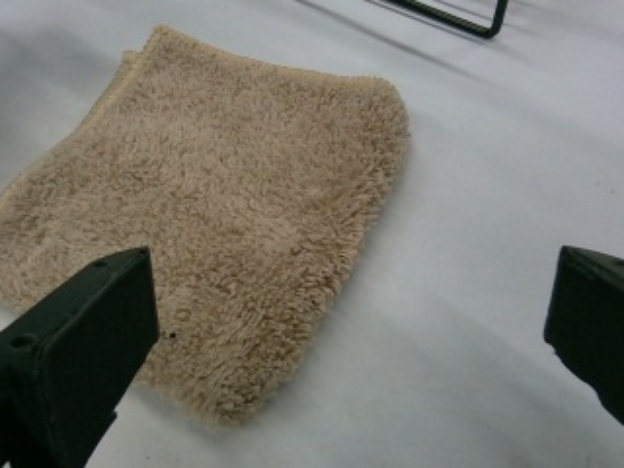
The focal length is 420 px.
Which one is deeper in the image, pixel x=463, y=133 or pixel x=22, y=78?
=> pixel x=22, y=78
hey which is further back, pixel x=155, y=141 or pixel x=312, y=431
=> pixel x=155, y=141
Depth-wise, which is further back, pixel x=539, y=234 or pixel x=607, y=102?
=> pixel x=607, y=102
